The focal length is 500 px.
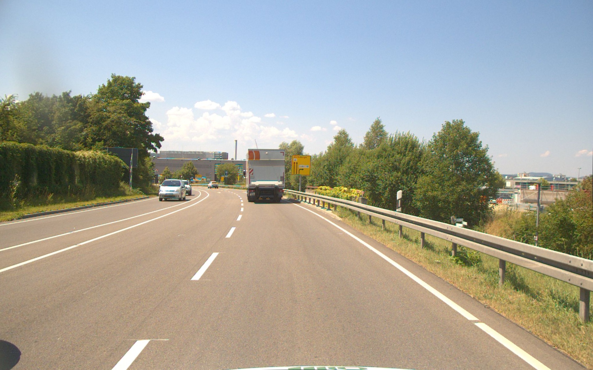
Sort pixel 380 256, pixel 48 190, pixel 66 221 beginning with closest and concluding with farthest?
pixel 380 256 → pixel 66 221 → pixel 48 190

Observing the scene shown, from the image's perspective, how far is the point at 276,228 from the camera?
1598 centimetres

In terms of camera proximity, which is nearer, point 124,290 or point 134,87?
point 124,290

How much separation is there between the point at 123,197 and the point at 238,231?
25.6 meters

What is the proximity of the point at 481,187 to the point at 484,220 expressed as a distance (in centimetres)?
256

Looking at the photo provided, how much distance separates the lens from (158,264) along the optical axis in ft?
29.5

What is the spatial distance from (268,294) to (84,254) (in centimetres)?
532

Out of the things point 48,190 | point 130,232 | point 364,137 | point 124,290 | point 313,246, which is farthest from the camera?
point 364,137

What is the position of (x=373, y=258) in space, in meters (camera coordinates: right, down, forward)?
(1.44, 1.46, 9.95)

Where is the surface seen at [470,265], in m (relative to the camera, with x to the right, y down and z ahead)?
(2.99, 1.42, 8.83)

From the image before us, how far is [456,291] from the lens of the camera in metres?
6.97

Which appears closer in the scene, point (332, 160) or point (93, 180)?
point (93, 180)

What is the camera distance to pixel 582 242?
21938 mm

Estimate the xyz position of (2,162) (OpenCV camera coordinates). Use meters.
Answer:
(-14.48, -0.91, 24.17)

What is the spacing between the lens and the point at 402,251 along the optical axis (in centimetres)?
1096

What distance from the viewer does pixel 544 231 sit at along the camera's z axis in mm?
23176

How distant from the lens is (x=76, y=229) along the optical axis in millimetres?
15230

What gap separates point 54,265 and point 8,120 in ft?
118

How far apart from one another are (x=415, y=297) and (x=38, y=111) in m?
39.7

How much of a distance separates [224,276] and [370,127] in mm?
55658

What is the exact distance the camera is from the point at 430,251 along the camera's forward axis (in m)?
10.3

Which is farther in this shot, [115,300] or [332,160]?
[332,160]

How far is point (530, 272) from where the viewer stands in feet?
26.1
